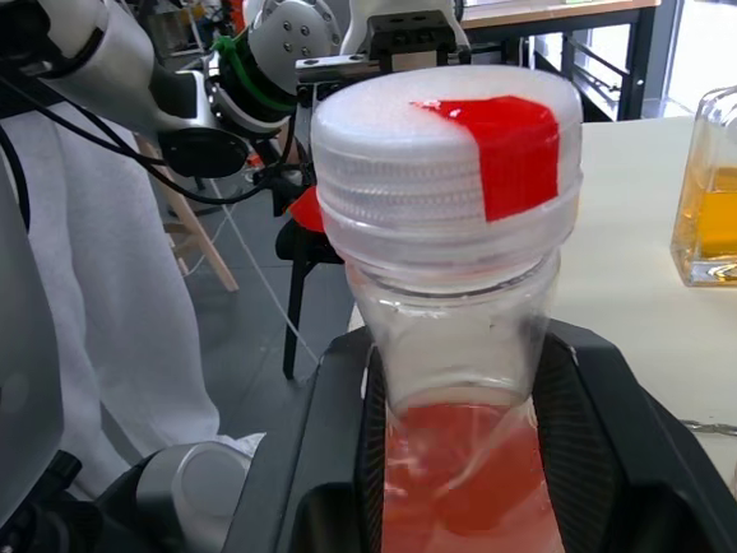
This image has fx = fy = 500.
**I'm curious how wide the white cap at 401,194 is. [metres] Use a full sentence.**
The white cap at 401,194 has a width of 0.033 metres.

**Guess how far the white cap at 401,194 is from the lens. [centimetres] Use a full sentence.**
The depth of the white cap at 401,194 is 5.9 centimetres.

